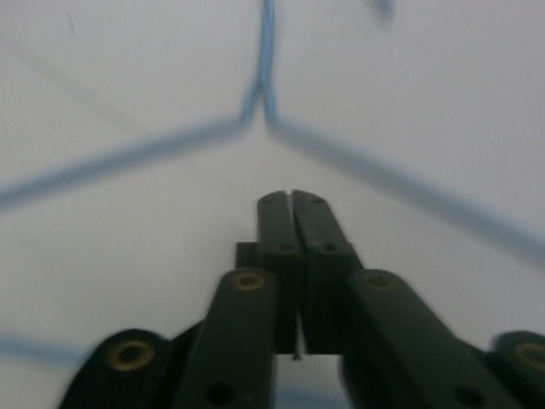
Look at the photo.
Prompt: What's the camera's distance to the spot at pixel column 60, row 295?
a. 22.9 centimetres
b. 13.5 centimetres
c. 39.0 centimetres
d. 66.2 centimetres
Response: b. 13.5 centimetres

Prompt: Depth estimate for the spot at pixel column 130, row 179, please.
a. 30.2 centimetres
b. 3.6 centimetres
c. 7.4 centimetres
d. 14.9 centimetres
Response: d. 14.9 centimetres

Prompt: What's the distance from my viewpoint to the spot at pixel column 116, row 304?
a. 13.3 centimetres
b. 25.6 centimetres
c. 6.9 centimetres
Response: a. 13.3 centimetres

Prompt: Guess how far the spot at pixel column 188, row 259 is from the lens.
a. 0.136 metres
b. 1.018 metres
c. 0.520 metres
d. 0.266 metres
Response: a. 0.136 metres

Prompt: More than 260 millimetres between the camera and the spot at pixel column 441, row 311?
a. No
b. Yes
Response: a. No

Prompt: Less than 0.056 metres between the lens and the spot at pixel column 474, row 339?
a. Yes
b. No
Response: b. No

